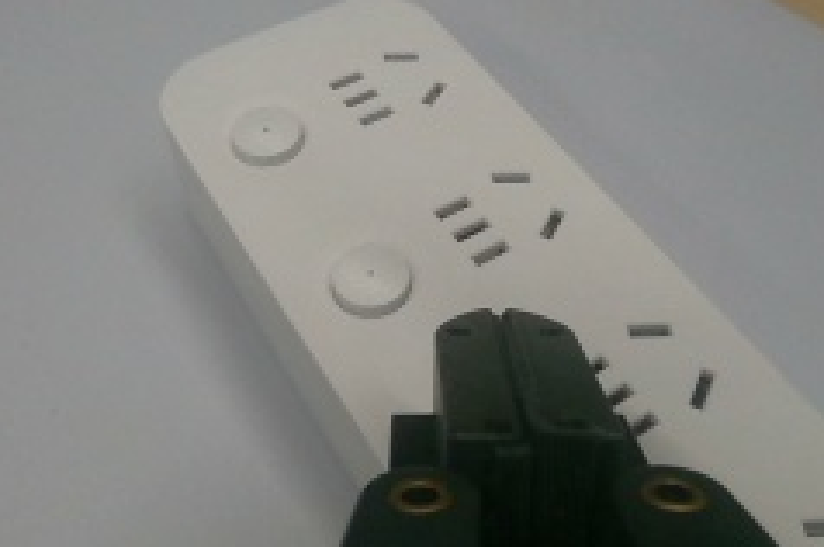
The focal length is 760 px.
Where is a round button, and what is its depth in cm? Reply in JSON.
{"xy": [372, 278], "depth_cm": 13.3}
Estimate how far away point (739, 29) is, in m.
0.22
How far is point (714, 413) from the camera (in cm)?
12.4
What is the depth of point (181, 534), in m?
0.14
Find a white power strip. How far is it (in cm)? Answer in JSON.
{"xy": [403, 212], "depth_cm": 14.3}
